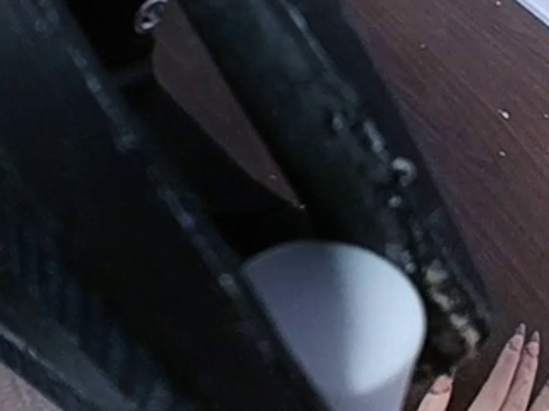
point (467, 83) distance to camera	57.0 cm
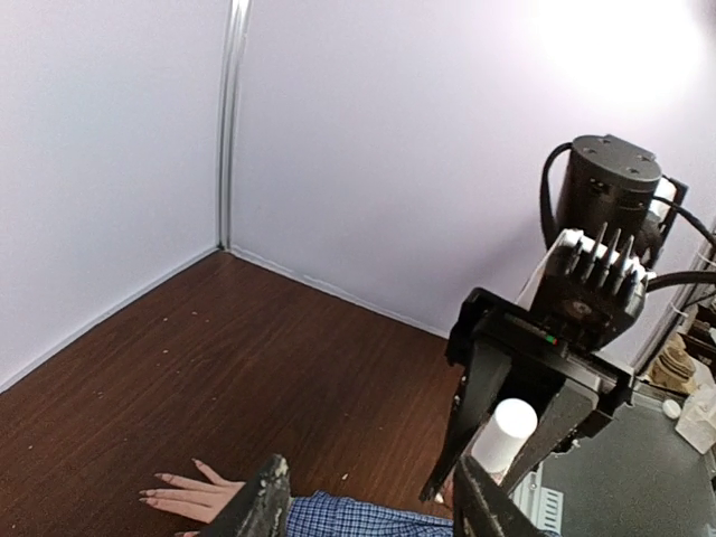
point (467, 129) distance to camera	60.7 cm
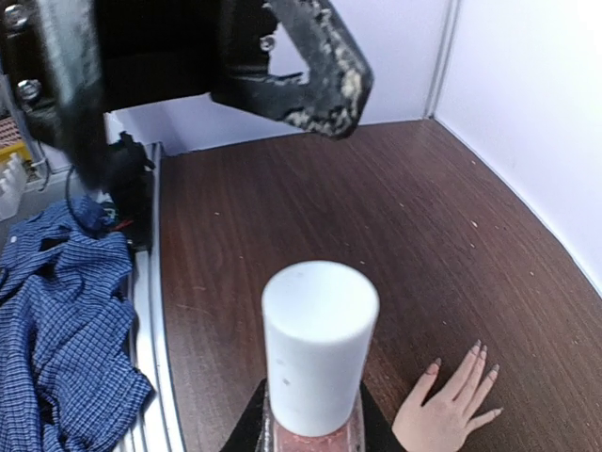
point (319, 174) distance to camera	59.7 cm
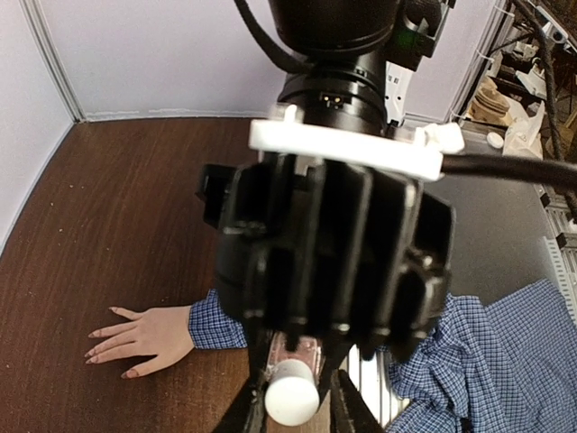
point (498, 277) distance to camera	46.2 cm
